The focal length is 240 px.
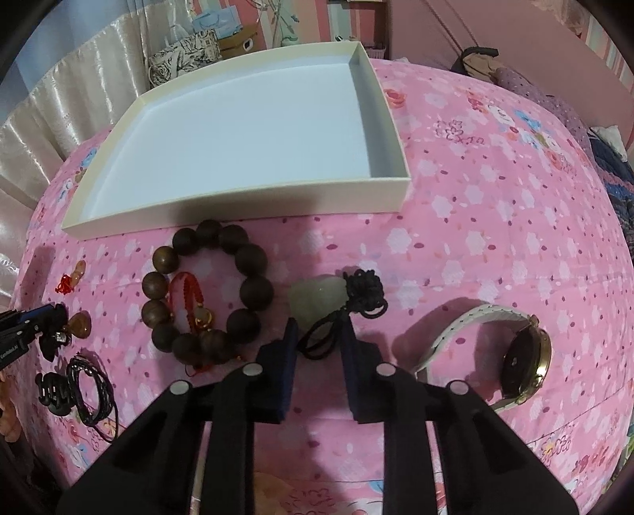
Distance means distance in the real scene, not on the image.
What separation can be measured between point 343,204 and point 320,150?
0.208 feet

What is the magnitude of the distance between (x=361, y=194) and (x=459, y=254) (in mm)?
71

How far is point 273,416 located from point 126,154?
0.339m

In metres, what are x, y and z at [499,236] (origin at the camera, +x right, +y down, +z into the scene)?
(0.123, -0.016, 0.131)

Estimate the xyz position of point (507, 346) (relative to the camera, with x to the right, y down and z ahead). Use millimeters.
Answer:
(117, 53, 109)

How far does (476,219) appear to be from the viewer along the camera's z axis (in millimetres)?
138

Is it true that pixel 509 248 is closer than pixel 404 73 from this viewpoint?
Yes

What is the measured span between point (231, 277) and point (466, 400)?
0.138m

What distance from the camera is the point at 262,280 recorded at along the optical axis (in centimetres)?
13.0

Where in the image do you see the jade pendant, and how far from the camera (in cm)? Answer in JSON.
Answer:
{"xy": [317, 295], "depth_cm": 12.2}

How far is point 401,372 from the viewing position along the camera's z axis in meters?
0.073

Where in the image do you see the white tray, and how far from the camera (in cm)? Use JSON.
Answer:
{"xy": [245, 119], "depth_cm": 20.5}

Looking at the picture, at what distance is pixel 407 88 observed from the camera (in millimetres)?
195

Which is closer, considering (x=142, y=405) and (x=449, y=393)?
(x=449, y=393)

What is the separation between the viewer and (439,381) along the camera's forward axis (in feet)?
0.359

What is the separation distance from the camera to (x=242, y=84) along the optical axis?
238 mm

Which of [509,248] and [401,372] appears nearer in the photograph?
[401,372]

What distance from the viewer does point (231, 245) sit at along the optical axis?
14.1cm

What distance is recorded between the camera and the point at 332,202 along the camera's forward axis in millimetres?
141
